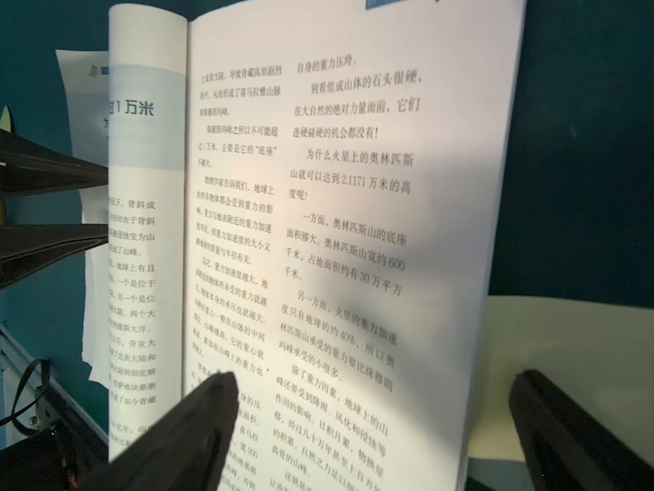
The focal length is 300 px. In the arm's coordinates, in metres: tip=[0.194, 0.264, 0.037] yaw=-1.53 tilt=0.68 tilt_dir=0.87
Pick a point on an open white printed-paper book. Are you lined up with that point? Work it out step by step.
Open white printed-paper book: pixel (346, 202)
Going straight down, the gripper lands at: (402, 364)
Error right in the picture ≈ -0.024 m
Error up in the picture ≈ 0.059 m
Picture right, in the arm's axes = (cos(yaw), sin(yaw)) = (cos(-1.53), sin(-1.53)) = (0.041, -0.999)
Picture up, in the arm's axes = (-sin(yaw), cos(yaw)) = (0.999, 0.041)
Move = error right · picture right + error up · picture up = -0.024 · (0.041, -0.999) + 0.059 · (0.999, 0.041) = (0.058, 0.026) m
Target = tip + move = (0.194, 0.264) + (0.058, 0.026) = (0.252, 0.290) m
Length of the move = √(0.058² + 0.026²) = 0.064 m
Lined up (within 0.02 m)? 0.064 ≥ 0.02, so no
